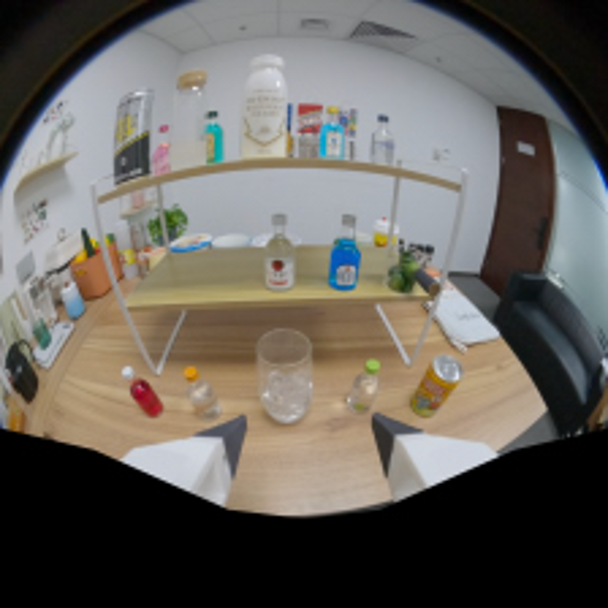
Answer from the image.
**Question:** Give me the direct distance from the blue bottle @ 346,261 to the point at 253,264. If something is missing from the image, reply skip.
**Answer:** That's roughly 16.5 cm.

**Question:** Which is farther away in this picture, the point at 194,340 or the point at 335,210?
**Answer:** That's the point at 335,210.

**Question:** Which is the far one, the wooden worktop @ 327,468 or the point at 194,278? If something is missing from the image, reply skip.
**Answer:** The point at 194,278 is the farther one.

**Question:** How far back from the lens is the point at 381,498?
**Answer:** The camera is 21.2 cm from the point at 381,498.

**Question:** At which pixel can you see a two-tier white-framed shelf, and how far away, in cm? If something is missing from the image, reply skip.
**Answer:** 259,291, 31.2 cm

